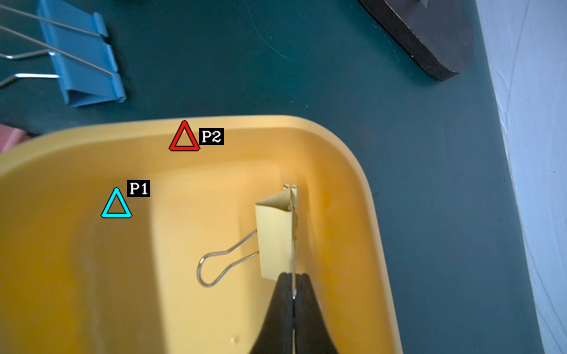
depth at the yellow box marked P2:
9 centimeters
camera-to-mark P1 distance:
12 centimeters
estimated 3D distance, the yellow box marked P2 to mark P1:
7 centimeters
